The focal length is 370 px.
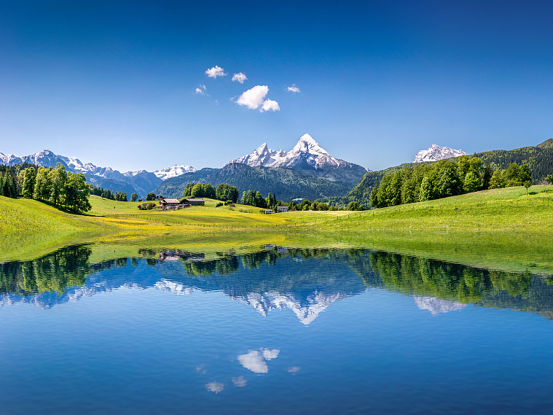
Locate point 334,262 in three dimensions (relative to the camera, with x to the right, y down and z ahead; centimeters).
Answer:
(648, 616, 4132)

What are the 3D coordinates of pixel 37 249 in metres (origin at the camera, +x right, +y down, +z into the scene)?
(-34.18, 5.94, 52.17)

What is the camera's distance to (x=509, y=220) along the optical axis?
77.8m

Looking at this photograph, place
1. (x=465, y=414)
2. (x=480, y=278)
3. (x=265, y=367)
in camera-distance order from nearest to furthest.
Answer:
1. (x=465, y=414)
2. (x=265, y=367)
3. (x=480, y=278)

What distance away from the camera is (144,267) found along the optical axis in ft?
127

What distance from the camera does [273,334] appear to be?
18.1 m

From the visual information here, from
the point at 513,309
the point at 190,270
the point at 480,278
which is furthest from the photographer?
the point at 190,270

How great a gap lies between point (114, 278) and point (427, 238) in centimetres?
5265

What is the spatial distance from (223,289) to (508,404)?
2020 cm

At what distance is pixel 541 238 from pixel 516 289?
4247 cm

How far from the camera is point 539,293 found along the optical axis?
24.1 meters

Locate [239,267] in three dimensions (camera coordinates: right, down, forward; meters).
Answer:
(-3.91, 6.27, 38.39)

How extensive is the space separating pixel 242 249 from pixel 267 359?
135 feet

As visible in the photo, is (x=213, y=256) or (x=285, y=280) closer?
(x=285, y=280)

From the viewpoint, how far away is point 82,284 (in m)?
30.2

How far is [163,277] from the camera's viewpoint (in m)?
33.1

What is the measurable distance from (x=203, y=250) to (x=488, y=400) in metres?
45.4

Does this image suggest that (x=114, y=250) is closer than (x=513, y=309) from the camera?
No

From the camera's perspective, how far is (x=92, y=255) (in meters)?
46.9

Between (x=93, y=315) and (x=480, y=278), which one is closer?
(x=93, y=315)

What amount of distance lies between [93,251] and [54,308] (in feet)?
100

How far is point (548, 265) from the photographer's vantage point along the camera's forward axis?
113ft

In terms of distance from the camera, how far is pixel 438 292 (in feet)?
83.9
